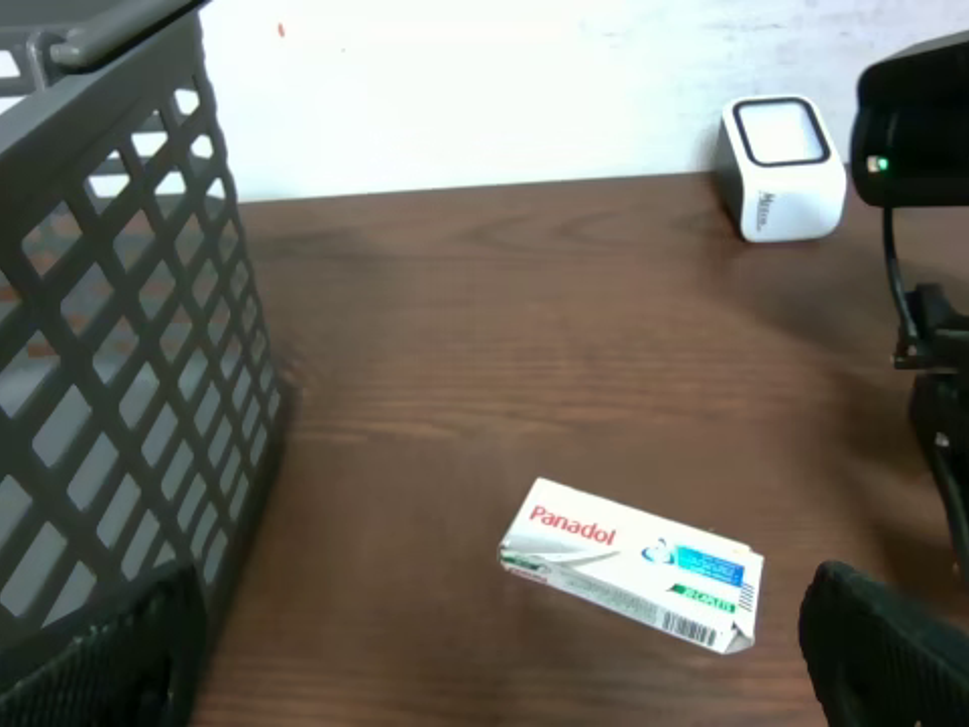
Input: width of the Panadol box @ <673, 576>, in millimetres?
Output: about 53 mm
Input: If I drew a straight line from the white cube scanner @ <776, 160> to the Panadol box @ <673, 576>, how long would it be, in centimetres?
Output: about 37.9 cm
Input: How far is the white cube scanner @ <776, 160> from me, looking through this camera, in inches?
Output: about 21.4 in
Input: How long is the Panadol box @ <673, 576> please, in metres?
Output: about 0.127 m
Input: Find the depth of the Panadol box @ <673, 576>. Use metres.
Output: about 0.327 m
